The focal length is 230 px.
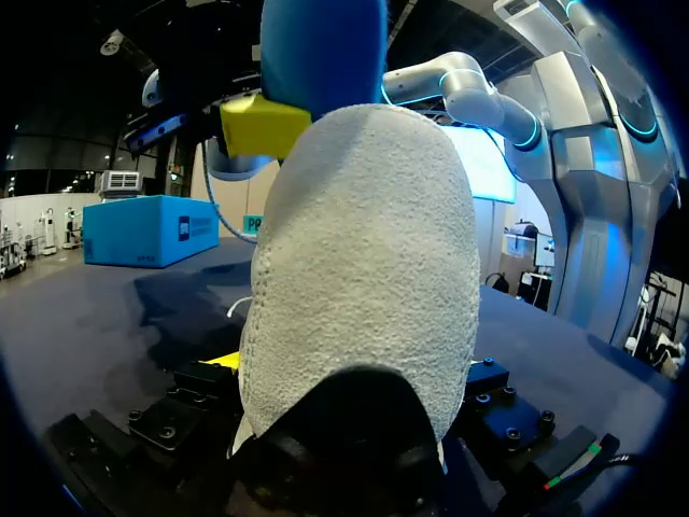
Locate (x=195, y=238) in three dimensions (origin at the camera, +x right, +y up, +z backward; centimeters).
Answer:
(-37.9, 6.5, -49.5)

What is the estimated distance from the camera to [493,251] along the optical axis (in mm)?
2398

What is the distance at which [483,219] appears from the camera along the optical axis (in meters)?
2.001

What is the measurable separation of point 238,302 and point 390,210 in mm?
233

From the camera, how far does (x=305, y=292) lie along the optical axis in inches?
1.95

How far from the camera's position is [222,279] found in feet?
1.060

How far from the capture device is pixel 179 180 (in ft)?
14.092

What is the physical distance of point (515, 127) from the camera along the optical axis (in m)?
0.370

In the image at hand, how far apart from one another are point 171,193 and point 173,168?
0.657 meters

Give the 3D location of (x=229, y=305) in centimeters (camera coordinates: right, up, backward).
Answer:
(-12.9, -4.7, -23.5)

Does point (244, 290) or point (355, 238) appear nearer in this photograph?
point (355, 238)

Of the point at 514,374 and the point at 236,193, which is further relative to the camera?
the point at 236,193

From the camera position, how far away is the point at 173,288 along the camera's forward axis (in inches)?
10.08

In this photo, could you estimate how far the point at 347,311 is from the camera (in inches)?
1.85

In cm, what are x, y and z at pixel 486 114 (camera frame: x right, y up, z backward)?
(31.9, 33.2, -35.1)

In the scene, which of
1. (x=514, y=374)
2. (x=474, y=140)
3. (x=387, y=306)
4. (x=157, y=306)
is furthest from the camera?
(x=474, y=140)

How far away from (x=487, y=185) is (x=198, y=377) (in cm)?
207.5

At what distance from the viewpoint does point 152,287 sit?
0.244 metres

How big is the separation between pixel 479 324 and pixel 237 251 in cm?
59.1

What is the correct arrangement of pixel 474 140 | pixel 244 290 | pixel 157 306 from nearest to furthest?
1. pixel 157 306
2. pixel 244 290
3. pixel 474 140

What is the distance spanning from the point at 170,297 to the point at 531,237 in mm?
3108

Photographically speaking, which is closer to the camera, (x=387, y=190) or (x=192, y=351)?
(x=387, y=190)
